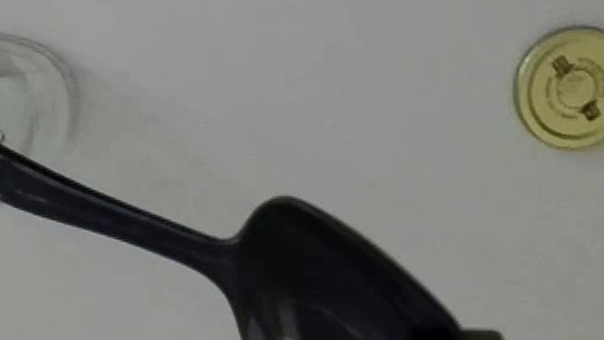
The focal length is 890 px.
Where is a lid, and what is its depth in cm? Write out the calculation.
Position in the image: (576, 77)
Edges: (576, 27), (576, 148)
Size in pixels = 148 - 27 = 121 px
True size ~ 6.6 cm
Depth = focal length * true size / size in pixels = 890 * 6.6 / 121 = 48.5 cm
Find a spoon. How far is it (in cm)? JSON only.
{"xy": [349, 332], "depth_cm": 17.6}
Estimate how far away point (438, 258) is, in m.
0.54
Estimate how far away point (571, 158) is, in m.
0.52
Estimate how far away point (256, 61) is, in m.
0.50
